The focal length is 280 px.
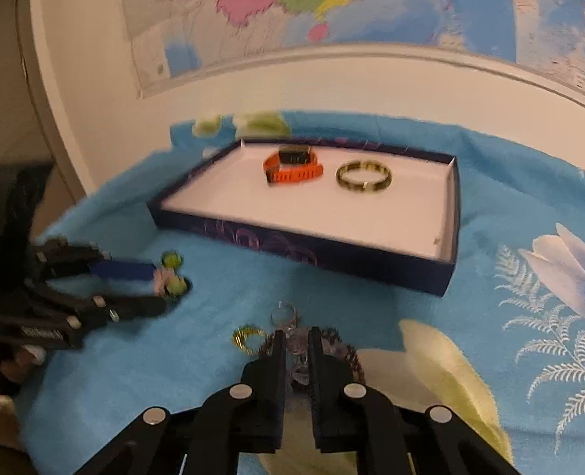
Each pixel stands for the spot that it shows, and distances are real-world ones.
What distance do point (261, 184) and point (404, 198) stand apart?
15.9 cm

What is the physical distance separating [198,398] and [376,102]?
0.407 m

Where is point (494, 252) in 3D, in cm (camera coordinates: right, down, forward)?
(16.8, 0.7, 18.6)

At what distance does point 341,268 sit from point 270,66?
0.379 metres

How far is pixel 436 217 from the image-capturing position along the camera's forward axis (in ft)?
0.760

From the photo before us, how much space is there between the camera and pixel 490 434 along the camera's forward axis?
0.086m

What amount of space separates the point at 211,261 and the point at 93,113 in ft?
3.184

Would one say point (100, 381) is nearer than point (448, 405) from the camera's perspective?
No

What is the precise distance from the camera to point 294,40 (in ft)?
1.155

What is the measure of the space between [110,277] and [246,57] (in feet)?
1.351

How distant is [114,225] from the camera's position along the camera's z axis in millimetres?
314

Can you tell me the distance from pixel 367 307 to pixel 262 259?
0.093 m

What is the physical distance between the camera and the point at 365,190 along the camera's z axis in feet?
0.900

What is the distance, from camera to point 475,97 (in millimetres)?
276

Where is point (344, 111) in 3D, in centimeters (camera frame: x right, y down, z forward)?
(7.9, -19.5, 39.2)

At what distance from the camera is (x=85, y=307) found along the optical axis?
130 mm

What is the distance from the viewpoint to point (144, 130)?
26.08 inches

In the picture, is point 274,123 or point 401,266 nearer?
point 401,266

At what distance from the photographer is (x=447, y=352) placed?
0.435 feet

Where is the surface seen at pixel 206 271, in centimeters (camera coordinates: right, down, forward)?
(-7.1, 2.7, 22.0)

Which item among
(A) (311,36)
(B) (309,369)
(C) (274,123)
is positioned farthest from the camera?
(C) (274,123)

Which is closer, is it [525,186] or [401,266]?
[401,266]

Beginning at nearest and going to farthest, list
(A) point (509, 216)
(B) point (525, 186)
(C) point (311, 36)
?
(A) point (509, 216)
(B) point (525, 186)
(C) point (311, 36)
